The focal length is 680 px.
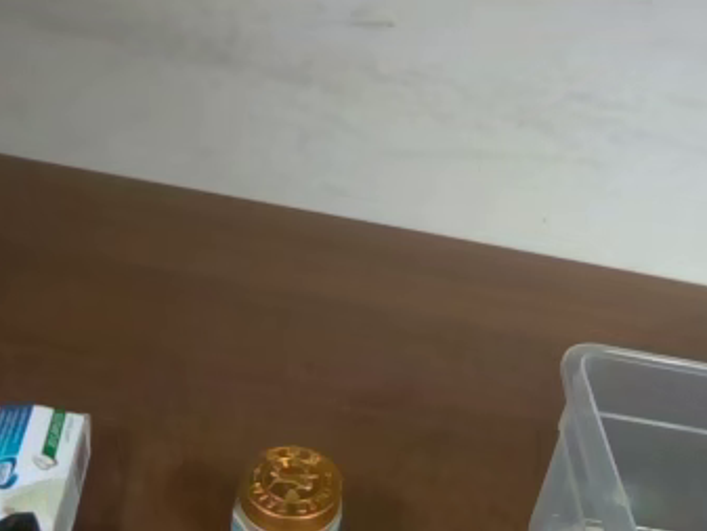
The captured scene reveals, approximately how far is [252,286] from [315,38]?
216mm

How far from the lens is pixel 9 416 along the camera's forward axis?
0.297 meters

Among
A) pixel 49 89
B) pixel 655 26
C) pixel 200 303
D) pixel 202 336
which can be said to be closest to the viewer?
pixel 202 336

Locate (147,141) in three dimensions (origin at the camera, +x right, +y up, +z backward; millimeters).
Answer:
(-180, 108, -617)

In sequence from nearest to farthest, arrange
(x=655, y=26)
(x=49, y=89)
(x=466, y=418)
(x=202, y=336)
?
1. (x=466, y=418)
2. (x=202, y=336)
3. (x=655, y=26)
4. (x=49, y=89)

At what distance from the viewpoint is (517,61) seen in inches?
22.02

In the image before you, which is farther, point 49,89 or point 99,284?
point 49,89

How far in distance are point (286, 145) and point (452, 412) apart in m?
0.306

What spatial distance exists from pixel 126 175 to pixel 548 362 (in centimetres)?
40.6

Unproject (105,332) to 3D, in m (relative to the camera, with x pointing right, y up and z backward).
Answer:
(-0.149, -0.041, -0.417)

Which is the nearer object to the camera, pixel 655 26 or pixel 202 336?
pixel 202 336

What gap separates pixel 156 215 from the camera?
571 millimetres

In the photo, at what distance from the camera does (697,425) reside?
11.66 inches

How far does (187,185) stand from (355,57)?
0.628 ft

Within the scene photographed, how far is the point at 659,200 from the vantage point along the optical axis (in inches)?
23.50

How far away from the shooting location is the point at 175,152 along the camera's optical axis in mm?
619

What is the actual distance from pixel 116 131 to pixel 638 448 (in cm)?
50.2

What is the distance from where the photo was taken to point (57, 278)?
462 mm

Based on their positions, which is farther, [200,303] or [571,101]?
[571,101]

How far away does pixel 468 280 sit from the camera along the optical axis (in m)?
0.555

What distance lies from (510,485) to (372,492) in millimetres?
76

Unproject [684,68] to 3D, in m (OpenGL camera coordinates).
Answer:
(0.270, 0.160, -0.548)

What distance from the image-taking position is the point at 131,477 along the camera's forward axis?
1.038ft
